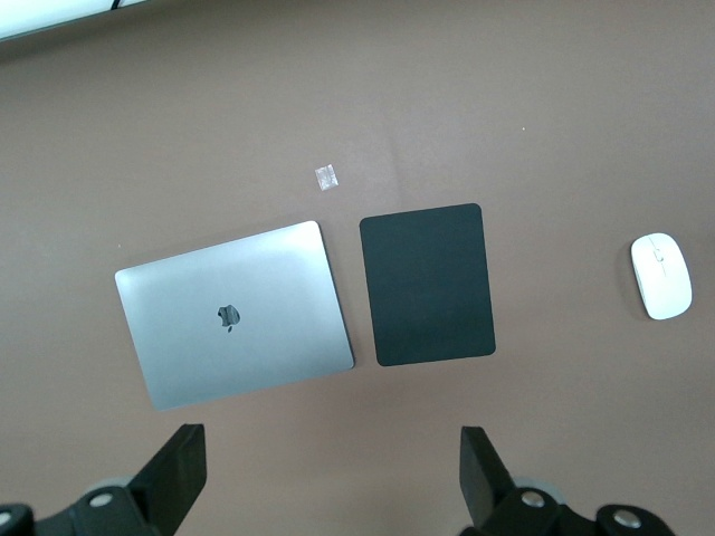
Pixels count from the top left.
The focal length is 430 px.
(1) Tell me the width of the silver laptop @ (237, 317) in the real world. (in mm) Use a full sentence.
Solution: The width of the silver laptop @ (237, 317) is 210 millimeters.
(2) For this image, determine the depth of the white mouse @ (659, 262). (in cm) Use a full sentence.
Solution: The white mouse @ (659, 262) has a depth from the camera of 54.6 centimeters.
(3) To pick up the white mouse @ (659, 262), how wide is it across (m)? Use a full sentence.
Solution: To grasp the white mouse @ (659, 262), the gripper must open about 0.060 meters.
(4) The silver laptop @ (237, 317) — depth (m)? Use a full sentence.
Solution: From the lens, the silver laptop @ (237, 317) is about 0.599 meters away.
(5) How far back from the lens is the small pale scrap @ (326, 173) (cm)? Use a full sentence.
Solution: The distance from the camera to the small pale scrap @ (326, 173) is 58.5 centimeters.
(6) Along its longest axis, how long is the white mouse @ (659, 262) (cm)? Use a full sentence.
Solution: In real life, the white mouse @ (659, 262) is about 10.9 centimeters long.
